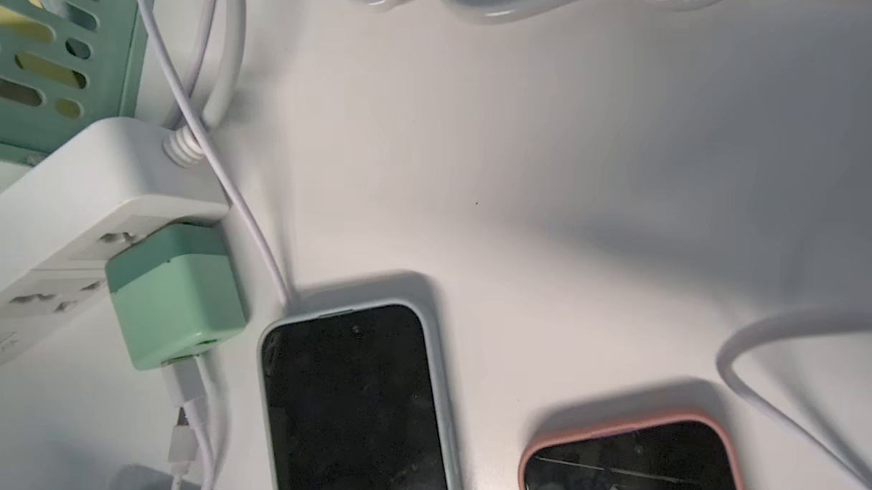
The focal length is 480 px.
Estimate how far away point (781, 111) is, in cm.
16.6
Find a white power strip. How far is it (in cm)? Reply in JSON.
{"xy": [11, 275], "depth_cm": 18.1}
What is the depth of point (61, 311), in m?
0.218
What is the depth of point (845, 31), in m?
0.163
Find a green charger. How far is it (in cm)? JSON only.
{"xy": [174, 287], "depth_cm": 18.5}
